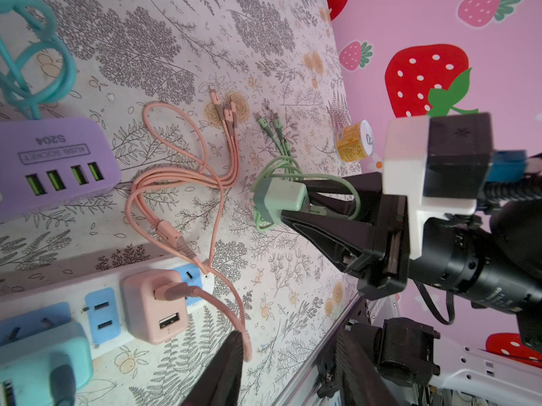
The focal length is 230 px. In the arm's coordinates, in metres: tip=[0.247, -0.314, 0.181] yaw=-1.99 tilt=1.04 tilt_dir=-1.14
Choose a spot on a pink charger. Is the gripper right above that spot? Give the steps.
Pink charger: at (153, 304)
Spot straight below the gripper: (179, 315)
Error right in the image ≈ -0.017 m
Error up in the image ≈ 0.008 m
Image right, in the arm's axes = (cos(yaw), sin(yaw)) = (cos(-1.99), sin(-1.99)) = (-0.407, -0.913)
Image up, in the arm's axes = (-sin(yaw), cos(yaw)) = (0.913, -0.407)
Move = error right × image right + error up × image up = -0.017 × (-0.407, -0.913) + 0.008 × (0.913, -0.407) = (0.014, 0.012) m
New position = tip + move = (0.247, -0.314) + (0.014, 0.012) = (0.261, -0.302) m
Length of the move = √(0.014² + 0.012²) = 0.018 m
Lined up (within 0.02 m)? 0.018 < 0.02, so yes
